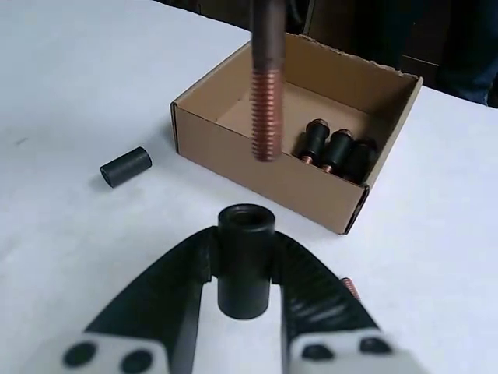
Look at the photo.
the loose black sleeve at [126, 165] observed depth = 26.4 cm
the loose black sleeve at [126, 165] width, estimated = 1.8 cm
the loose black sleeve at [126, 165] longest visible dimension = 3.7 cm
